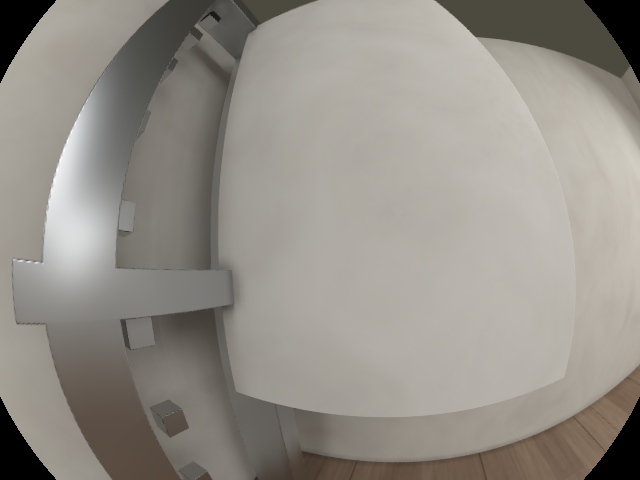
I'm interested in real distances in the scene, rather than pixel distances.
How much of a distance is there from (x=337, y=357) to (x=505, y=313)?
319 millimetres

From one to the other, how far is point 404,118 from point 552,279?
431 millimetres

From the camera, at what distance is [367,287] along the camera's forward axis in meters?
0.356

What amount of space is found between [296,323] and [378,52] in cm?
68.0

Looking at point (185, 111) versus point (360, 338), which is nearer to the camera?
point (360, 338)

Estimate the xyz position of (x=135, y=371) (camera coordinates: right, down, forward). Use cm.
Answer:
(-56.1, 40.0, 39.1)

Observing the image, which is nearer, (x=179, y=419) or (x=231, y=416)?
(x=179, y=419)

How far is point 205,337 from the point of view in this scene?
0.701 metres

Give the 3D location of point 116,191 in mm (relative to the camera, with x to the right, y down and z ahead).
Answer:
(-315, -75, 220)

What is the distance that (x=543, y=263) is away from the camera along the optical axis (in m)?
0.235

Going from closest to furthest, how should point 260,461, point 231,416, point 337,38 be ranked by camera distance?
point 337,38
point 260,461
point 231,416

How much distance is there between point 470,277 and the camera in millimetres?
293

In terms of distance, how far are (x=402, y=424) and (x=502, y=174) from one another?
3.691 feet

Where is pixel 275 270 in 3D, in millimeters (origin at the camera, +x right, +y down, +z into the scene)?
(-90, 61, 424)

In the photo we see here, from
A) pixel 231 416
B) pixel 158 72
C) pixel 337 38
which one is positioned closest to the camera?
pixel 158 72

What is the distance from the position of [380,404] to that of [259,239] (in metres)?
0.420

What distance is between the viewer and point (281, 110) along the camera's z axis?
0.472 metres

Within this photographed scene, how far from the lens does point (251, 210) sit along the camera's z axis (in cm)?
46.3

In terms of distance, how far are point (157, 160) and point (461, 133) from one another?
90.5 cm

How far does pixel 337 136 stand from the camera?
1.336 ft

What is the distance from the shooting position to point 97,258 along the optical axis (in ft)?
0.608

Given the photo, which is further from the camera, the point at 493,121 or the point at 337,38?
the point at 337,38

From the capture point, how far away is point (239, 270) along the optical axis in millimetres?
458
